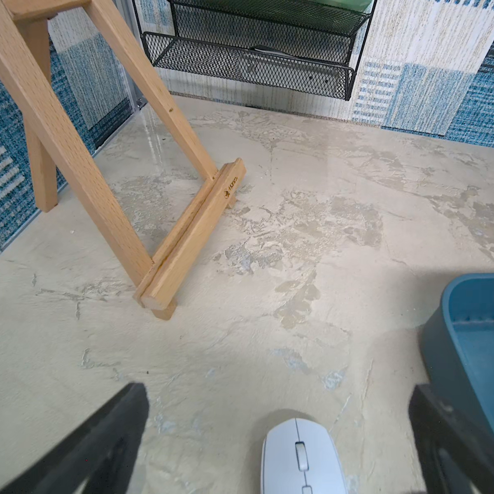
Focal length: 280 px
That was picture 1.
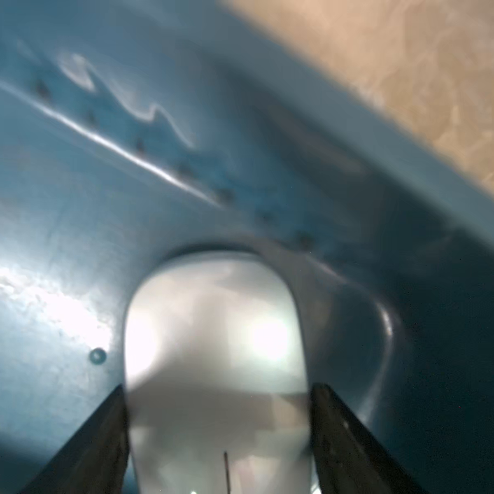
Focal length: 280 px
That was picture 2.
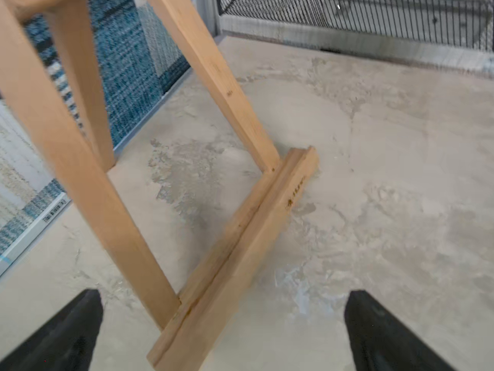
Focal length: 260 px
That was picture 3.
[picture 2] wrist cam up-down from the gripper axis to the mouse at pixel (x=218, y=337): Up by 1.1 inches.
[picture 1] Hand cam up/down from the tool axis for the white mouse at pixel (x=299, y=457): Down.
